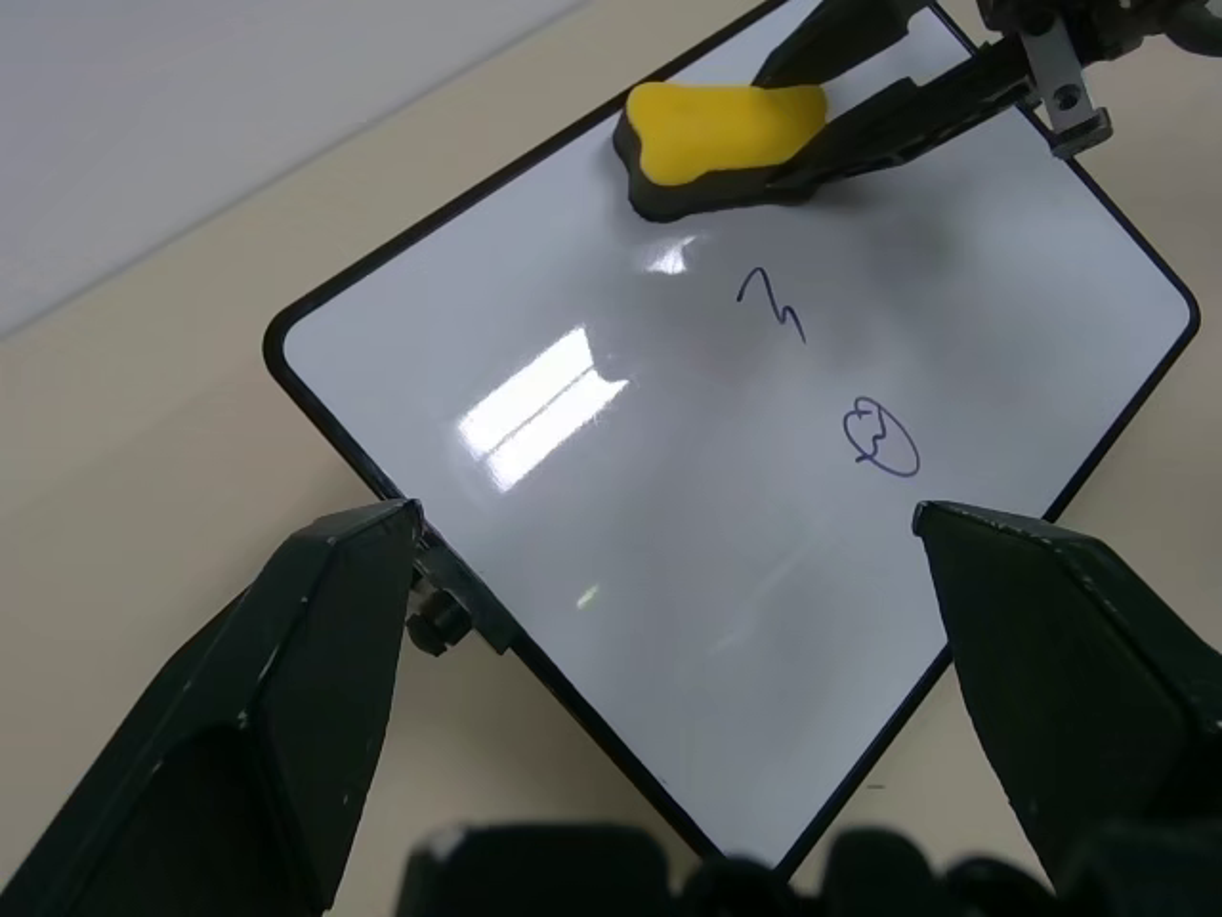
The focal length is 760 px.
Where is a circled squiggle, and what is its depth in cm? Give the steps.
Pixel: (879, 436)
Edge pixels: (846, 414), (916, 473)
Size in pixels = √((916 − 846)² + (473 − 414)²) = 92 px
Real size ≈ 2.9 cm
Distance from the camera = focal length × real size / size in pixels = 760 × 2.9 / 92 = 24.0 cm
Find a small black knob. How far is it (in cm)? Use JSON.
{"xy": [443, 616], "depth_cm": 18.2}
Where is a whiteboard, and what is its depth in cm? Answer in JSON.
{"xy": [631, 497], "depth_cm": 20.7}
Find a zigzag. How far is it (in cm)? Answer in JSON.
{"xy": [776, 310], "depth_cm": 23.5}
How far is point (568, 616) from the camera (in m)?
0.20
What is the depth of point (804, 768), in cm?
20.2
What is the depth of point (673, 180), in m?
0.22
